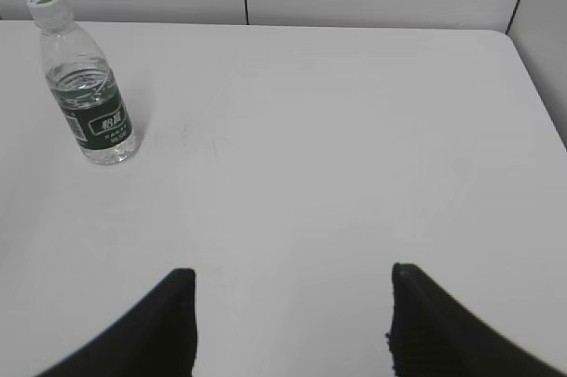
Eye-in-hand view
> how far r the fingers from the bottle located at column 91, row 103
14.7 in.
